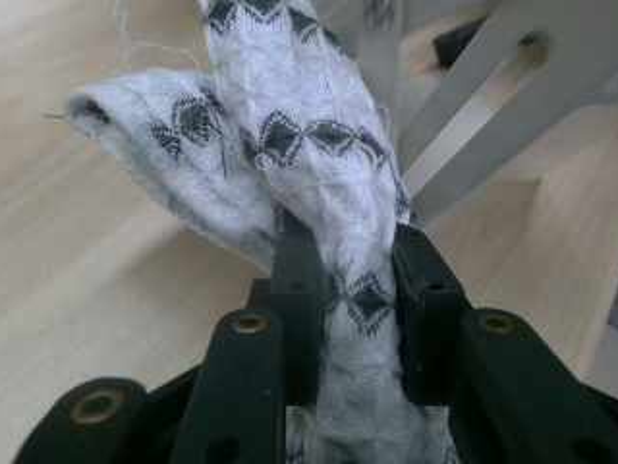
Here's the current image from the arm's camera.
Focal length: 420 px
In this photo, of pixel (58, 109) and the white cloth at (325, 184), the one closer to the camera is the white cloth at (325, 184).
Measured from the camera, pixel (472, 130) is 9.5 inches away.
Of pixel (483, 399) and pixel (128, 366), nearest the camera position is pixel (483, 399).
Pixel (566, 321) and pixel (105, 273) differ in depth, and the closer of them is pixel (105, 273).
Pixel (16, 360) is at a depth of 5.4 inches.
The white cloth at (325, 184) and pixel (16, 360) are 4.8 inches apart.
Going straight from pixel (128, 366) to pixel (483, 399) covers 4.9 inches.
Between pixel (58, 109) and pixel (105, 273), the distance is 3.1 inches.
